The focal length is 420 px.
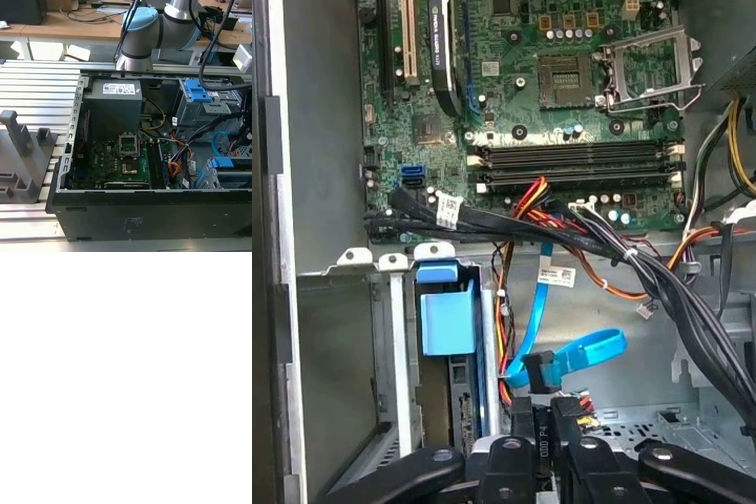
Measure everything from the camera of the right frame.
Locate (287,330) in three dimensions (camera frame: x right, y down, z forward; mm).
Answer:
(-87, 31, 168)

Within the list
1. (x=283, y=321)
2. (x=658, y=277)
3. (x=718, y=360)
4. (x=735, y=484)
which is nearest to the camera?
(x=735, y=484)

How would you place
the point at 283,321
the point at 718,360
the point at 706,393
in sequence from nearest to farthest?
1. the point at 283,321
2. the point at 718,360
3. the point at 706,393

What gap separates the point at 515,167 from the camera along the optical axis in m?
0.31

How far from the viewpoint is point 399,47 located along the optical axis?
0.32 meters

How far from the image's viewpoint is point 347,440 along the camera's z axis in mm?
255

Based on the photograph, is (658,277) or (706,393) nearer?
(658,277)

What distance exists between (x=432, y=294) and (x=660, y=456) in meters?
0.11

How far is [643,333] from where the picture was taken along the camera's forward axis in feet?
1.09

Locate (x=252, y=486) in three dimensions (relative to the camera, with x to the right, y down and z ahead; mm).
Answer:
(-97, 90, 160)

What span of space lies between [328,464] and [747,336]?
0.975 ft

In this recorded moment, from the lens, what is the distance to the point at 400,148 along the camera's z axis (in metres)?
0.32

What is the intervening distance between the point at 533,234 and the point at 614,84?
14.7cm

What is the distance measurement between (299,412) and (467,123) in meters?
0.23

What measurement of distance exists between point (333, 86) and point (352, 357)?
17.9 centimetres

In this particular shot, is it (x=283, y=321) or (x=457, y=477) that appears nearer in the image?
(x=457, y=477)

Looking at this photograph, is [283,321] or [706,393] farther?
[706,393]

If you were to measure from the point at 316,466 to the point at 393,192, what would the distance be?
16.4 cm

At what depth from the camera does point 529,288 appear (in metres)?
0.33

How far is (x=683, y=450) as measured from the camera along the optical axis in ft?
0.35

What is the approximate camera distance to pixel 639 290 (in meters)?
0.33

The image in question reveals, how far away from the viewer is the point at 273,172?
16.9cm

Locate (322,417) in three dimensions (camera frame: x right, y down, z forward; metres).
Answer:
(-0.100, 0.091, 0.230)
